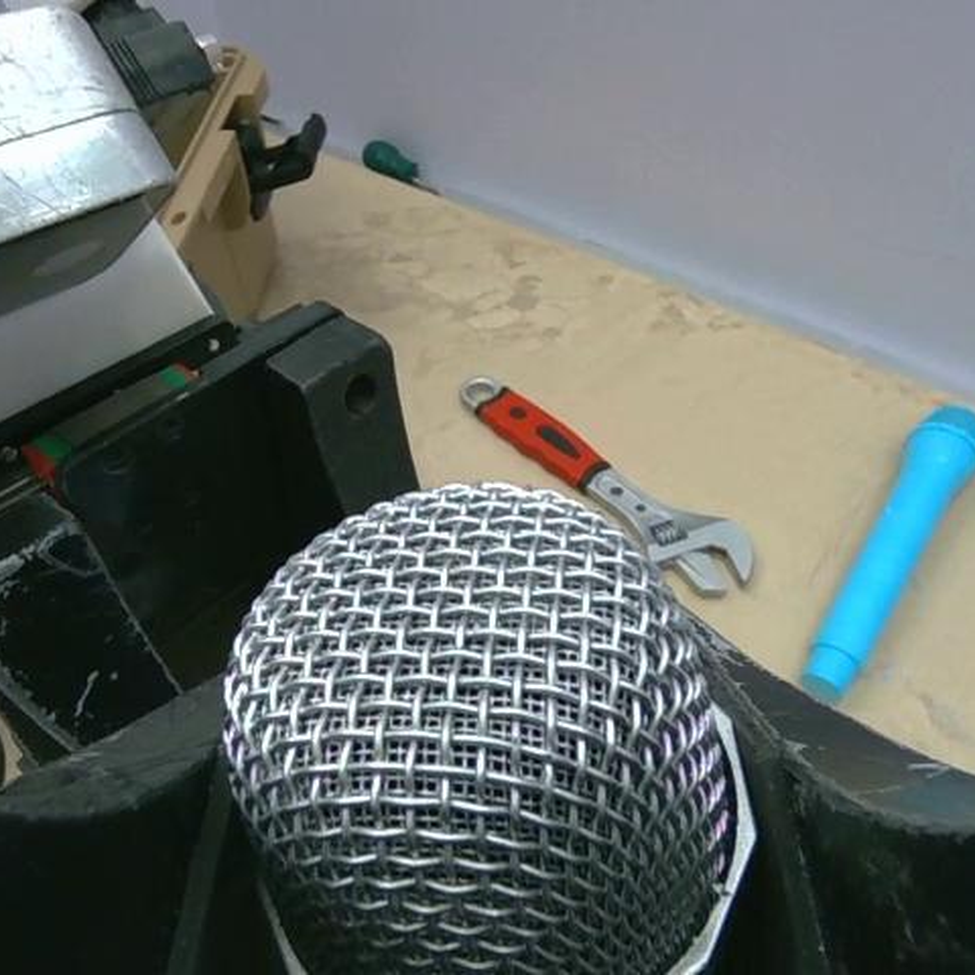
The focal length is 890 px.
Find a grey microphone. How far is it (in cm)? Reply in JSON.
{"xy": [484, 750], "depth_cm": 7.0}
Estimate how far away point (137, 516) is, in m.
0.152
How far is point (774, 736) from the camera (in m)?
0.080
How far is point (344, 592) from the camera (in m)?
0.080
